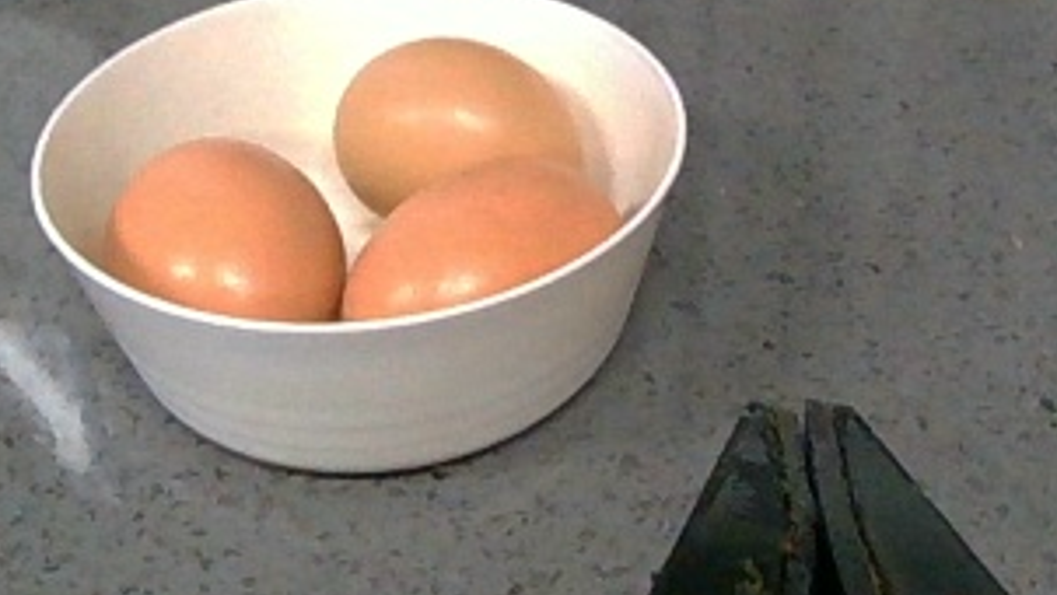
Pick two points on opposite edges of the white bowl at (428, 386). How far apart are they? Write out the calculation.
Actual size ~ 10.5 cm
Edges: (40, 224), (656, 224)
Size in pixels = 656 - 40 = 616 px
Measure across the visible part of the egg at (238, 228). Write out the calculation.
Actual size ~ 4.2 cm
Edges: (120, 199), (344, 255)
Size in pixels = sqrt((344 - 120)**2 + (255 - 199)**2) = 231 px
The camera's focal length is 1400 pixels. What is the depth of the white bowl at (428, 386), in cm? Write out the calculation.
Distance = focal length * actual size / size in pixels = 1400 * 10.5 / 616 = 23.9 cm
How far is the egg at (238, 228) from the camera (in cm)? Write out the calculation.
Distance = focal length * actual size / size in pixels = 1400 * 4.2 / 231 = 25.5 cm
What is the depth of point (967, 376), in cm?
27.6
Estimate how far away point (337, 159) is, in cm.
29.5
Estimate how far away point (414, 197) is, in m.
0.252
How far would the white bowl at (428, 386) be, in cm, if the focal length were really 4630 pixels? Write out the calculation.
Distance = focal length * actual size / size in pixels = 4630 * 10.5 / 616 = 78.9 cm
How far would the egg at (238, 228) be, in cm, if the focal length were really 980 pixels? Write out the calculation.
Distance = focal length * actual size / size in pixels = 980 * 4.2 / 231 = 17.8 cm
